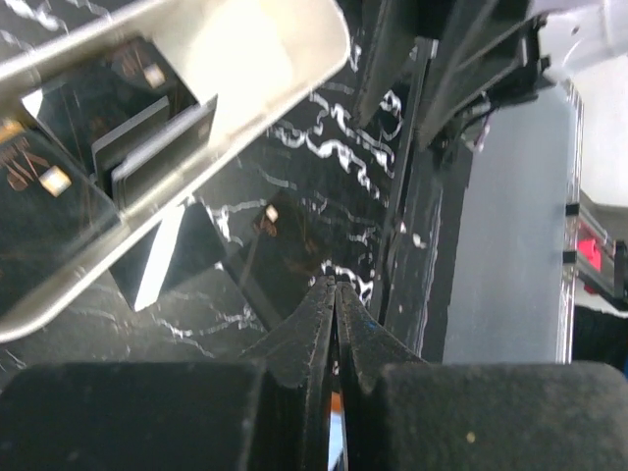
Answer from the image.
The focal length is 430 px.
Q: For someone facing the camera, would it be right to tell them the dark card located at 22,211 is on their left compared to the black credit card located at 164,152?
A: no
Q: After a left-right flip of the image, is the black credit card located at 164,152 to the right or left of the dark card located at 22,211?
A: left
